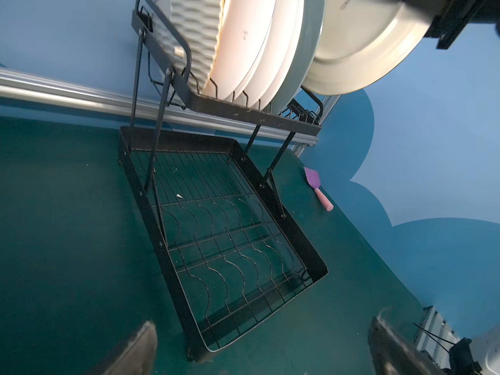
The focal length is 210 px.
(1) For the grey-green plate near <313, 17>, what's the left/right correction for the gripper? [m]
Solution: right by 0.061
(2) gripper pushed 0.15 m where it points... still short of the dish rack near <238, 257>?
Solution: yes
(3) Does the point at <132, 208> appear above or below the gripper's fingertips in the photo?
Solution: above
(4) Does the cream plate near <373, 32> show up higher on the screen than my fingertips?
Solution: yes
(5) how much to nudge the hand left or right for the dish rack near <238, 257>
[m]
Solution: left by 0.042
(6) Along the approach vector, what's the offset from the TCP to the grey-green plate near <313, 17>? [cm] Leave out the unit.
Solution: 23.4
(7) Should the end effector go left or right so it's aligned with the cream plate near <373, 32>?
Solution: right
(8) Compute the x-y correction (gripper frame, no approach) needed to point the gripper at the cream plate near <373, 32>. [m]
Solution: right by 0.140; up by 0.151
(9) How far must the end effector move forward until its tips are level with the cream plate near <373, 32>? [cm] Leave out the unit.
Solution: 25.4
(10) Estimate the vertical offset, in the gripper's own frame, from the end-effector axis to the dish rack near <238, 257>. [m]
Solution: down by 0.182
